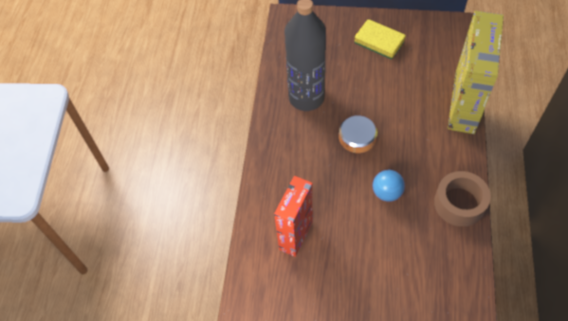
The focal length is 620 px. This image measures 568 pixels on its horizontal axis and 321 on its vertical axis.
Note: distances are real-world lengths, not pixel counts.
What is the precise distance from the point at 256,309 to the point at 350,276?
0.202m

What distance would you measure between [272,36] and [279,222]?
61.2 cm

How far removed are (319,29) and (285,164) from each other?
1.036 feet

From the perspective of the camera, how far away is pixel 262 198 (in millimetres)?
1379

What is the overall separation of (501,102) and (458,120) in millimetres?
958

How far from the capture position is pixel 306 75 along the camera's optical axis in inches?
54.04

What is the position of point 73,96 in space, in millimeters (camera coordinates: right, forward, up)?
(-807, 2377, 247)

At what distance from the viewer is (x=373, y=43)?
5.107 feet

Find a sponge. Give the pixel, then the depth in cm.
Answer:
(379,39), 156.2 cm

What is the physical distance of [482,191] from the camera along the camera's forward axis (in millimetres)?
1312

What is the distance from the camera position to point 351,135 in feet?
4.625

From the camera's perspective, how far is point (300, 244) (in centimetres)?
130.3

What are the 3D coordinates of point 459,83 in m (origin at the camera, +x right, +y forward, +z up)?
(0.384, 1.377, 0.168)

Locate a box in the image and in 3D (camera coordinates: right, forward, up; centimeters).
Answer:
[476, 71], at (38.6, 126.1, 17.9)

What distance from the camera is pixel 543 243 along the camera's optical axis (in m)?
1.880

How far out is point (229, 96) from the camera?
2345 mm

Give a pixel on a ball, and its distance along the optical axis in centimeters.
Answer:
[388, 186], 131.1 centimeters

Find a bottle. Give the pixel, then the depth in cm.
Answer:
[305,58], 132.3 cm
